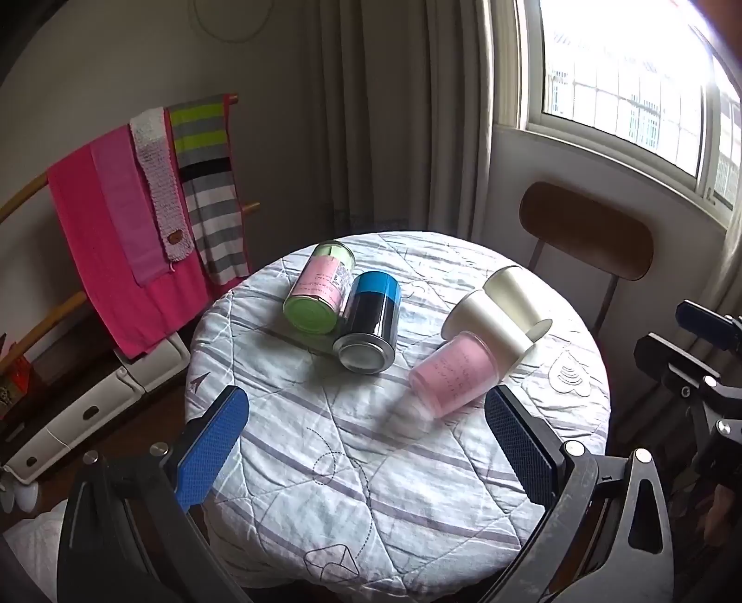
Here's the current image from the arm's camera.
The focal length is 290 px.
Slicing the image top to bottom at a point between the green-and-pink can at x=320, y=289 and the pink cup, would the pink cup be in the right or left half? right
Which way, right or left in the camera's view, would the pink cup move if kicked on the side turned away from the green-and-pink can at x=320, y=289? left
